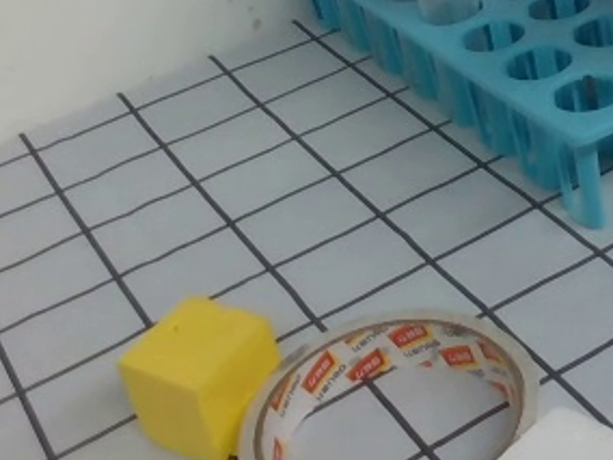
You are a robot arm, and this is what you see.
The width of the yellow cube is 40 mm.
